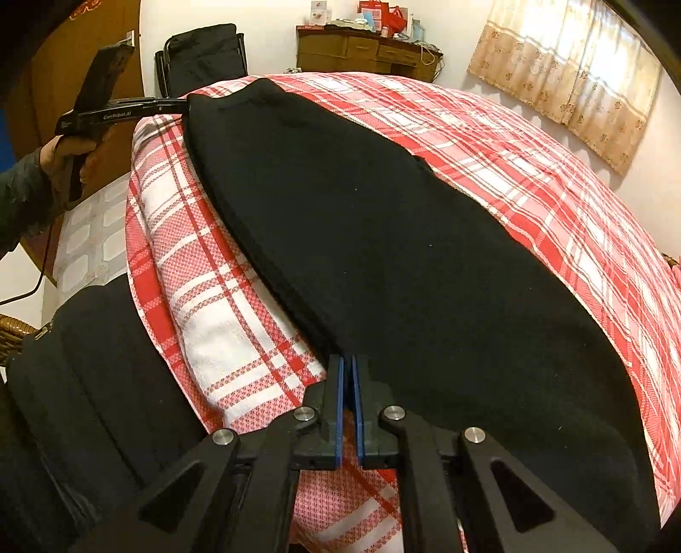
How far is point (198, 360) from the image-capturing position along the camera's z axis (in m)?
0.122

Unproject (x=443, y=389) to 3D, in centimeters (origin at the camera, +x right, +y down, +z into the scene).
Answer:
(4.8, 4.6, 11.2)

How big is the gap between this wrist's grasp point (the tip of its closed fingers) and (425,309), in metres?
0.051

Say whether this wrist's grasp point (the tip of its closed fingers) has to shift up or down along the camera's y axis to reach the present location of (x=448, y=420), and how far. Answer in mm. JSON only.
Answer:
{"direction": "down", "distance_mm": 24}

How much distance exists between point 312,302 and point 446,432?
0.084 m

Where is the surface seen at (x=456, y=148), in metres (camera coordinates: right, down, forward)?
(0.149, -0.188, 0.280)

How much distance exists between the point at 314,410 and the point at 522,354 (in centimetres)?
11.6

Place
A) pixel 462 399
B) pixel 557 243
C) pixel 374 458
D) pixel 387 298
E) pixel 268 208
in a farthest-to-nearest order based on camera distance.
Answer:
pixel 557 243 > pixel 268 208 > pixel 387 298 > pixel 462 399 > pixel 374 458

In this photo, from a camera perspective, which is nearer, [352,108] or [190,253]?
[190,253]

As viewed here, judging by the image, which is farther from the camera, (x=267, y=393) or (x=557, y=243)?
(x=557, y=243)

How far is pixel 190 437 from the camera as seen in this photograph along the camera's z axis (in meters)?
0.125

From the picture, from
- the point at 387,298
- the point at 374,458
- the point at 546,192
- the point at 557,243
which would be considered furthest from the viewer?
the point at 546,192

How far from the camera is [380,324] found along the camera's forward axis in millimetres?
127

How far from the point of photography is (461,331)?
0.126 metres

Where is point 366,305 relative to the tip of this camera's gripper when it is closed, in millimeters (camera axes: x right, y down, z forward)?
(11, -30, 1)

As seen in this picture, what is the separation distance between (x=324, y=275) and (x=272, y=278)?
28 mm

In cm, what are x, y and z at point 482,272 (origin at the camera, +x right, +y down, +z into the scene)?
(8.5, -1.2, 14.1)

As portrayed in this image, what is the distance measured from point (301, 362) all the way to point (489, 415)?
0.323 ft

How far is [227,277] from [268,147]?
0.118 m

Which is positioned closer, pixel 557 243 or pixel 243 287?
pixel 243 287

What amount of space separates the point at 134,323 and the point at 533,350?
0.907ft

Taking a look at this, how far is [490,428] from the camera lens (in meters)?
0.101

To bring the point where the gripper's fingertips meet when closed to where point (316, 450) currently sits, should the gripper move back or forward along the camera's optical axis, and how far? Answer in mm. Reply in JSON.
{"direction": "back", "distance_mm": 66}

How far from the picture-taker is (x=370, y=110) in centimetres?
30.3

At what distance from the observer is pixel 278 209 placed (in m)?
0.154

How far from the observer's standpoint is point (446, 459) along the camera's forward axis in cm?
6.1

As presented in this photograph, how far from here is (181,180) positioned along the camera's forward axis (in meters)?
0.177
